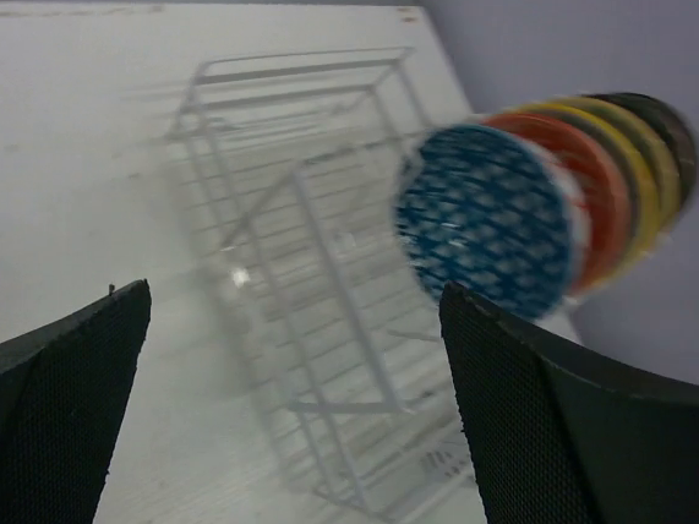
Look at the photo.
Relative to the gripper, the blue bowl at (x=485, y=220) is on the right.
